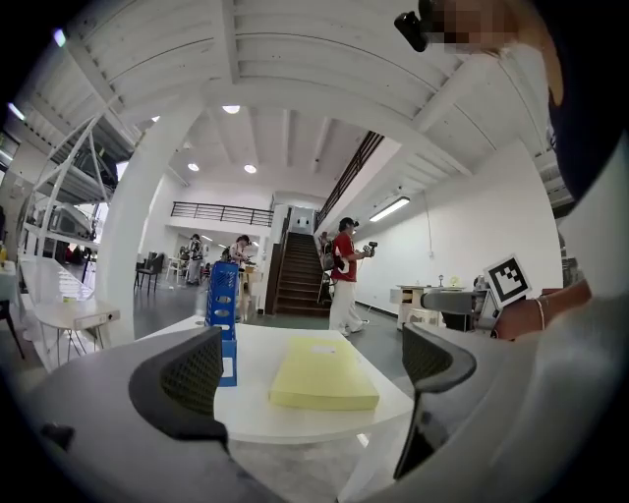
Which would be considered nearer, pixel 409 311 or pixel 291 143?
pixel 409 311

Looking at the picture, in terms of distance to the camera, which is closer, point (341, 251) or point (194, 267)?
point (341, 251)

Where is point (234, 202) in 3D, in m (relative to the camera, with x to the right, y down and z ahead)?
(-4.073, -2.472, 6.642)

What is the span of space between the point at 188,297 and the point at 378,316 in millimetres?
4303

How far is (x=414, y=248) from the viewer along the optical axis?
2695 millimetres

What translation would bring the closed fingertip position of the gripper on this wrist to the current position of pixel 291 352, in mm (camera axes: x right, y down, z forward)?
(-91, 281, 327)

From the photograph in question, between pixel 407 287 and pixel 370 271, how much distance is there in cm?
218.3

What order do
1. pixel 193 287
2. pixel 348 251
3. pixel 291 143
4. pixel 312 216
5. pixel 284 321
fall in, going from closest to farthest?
pixel 348 251
pixel 284 321
pixel 193 287
pixel 291 143
pixel 312 216

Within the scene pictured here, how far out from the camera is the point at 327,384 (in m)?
0.288

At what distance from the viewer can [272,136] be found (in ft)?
17.331

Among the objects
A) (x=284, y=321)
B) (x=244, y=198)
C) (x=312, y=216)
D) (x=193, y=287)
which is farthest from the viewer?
(x=312, y=216)

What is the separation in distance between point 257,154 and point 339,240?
23.089 ft

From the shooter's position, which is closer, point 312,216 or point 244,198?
point 244,198

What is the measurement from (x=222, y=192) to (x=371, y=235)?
724.2cm

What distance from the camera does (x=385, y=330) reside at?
2154mm

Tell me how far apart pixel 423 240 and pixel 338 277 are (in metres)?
1.948

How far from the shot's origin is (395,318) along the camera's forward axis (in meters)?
2.839

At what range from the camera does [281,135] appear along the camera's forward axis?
525.5 centimetres

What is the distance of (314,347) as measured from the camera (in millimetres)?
487

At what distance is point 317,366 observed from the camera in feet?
1.195

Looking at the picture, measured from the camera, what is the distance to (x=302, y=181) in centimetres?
750.3

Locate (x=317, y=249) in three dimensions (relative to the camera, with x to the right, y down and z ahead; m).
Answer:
(0.067, -0.130, 5.775)

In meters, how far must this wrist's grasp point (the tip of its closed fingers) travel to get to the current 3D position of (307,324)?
2.411

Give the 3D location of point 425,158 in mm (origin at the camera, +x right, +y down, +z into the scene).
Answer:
(1646, -1423, 1724)

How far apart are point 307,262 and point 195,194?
22.979 feet

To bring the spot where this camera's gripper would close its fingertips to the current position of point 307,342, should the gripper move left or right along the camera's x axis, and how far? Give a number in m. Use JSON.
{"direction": "left", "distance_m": 0.043}

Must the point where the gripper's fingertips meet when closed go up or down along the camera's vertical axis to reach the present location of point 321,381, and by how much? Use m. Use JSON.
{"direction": "down", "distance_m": 0.268}
